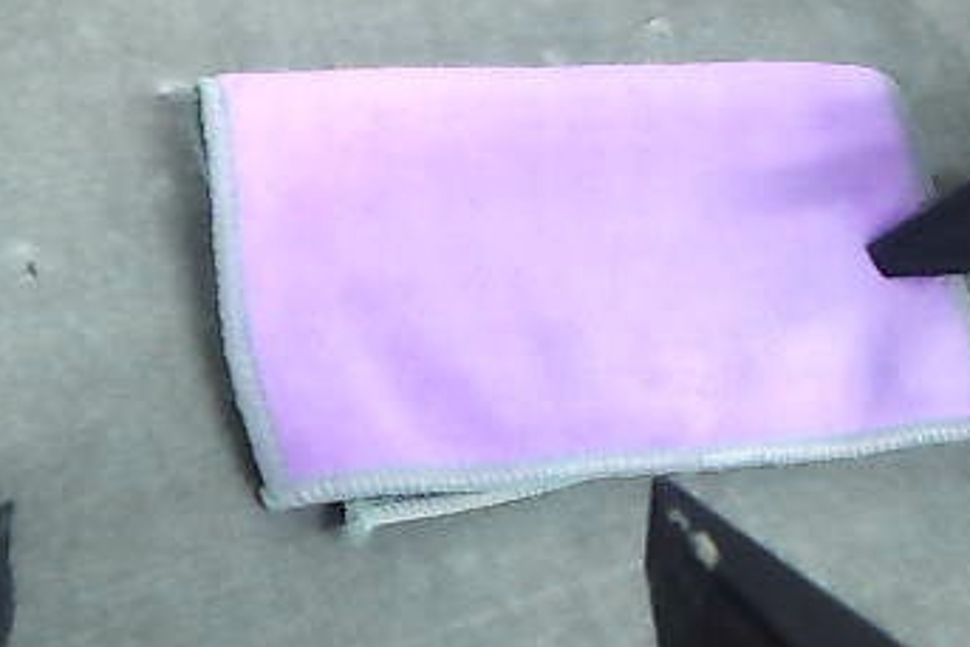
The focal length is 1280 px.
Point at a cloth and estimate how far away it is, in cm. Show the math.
Pixel: (510, 283)
Endpoints: (567, 68), (630, 473)
Apparent size = sqrt((630 - 567)**2 + (473 - 68)**2) = 410 px
Physical size ~ 12.1 cm
Depth = focal length * physical size / apparent size = 1280 * 12.1 / 410 = 37.8 cm
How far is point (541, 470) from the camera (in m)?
0.32
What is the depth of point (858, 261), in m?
0.40
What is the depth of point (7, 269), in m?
0.31
